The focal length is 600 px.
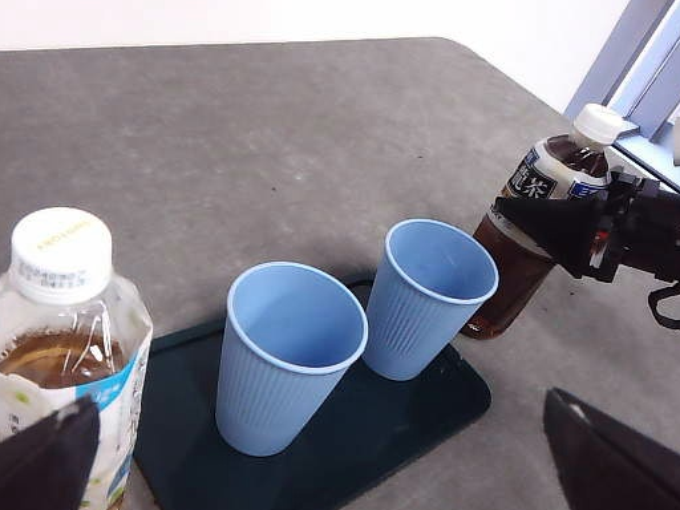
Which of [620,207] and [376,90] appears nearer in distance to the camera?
[620,207]

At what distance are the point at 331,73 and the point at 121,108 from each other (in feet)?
1.079

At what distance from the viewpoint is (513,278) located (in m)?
0.488

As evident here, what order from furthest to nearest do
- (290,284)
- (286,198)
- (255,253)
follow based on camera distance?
(286,198), (255,253), (290,284)

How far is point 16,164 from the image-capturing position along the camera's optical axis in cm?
52.9

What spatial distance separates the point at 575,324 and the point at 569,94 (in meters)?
1.196

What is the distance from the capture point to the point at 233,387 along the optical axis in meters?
0.347

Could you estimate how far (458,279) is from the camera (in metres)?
0.456

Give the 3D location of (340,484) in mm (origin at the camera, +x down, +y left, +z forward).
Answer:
(150, 0, 394)

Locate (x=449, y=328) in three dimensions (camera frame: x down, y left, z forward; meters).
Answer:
(0.052, -0.077, 0.425)

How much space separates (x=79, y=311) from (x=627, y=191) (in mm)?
361

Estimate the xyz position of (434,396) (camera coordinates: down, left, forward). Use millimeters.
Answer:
(112, -75, 476)

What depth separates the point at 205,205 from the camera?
56.8 cm

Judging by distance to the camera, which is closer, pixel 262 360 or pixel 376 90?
pixel 262 360

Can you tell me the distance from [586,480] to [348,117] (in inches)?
28.09

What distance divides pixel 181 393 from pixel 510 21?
3.556 ft

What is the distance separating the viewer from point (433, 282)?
1.546 ft

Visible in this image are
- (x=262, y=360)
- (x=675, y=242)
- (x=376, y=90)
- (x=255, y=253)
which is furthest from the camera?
(x=376, y=90)

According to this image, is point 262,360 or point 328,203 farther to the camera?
point 328,203

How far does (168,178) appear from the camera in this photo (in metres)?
0.579

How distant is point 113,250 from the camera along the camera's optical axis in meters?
0.491

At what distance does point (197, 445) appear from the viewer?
1.258ft

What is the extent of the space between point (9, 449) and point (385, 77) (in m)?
0.877
